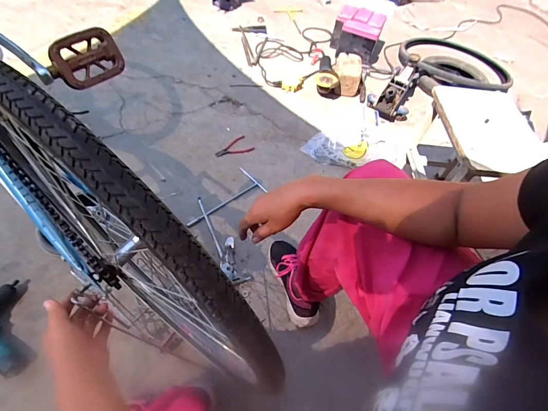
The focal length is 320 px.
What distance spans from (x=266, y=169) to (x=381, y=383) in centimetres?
74.1

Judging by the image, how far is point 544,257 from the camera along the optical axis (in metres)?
0.233

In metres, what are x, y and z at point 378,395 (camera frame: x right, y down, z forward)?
(0.243, 0.445, 0.747)

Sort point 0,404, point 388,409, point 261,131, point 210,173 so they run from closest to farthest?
point 388,409 < point 0,404 < point 210,173 < point 261,131

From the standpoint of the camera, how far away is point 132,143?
116.2 cm

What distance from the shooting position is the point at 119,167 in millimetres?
232

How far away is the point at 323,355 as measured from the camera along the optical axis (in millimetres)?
803

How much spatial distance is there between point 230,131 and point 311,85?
458 millimetres

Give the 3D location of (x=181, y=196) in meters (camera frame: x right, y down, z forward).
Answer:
(-0.305, -0.030, 1.032)

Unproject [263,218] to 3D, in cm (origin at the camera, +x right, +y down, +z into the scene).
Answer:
(-1.8, 2.0, 49.8)

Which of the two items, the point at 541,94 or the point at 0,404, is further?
the point at 541,94

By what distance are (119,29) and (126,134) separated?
0.752m

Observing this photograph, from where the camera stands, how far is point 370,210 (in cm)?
45.1

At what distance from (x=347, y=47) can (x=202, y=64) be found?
686 millimetres

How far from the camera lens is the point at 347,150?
1.159 meters

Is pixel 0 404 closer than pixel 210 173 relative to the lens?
Yes

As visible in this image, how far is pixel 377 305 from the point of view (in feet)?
1.662

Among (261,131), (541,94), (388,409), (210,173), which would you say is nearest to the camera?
(388,409)

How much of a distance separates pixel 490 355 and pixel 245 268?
0.746 m

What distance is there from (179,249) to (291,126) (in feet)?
3.582

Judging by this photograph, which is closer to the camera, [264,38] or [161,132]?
[161,132]

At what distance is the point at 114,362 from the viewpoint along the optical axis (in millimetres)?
703

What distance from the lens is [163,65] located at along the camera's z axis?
1477mm
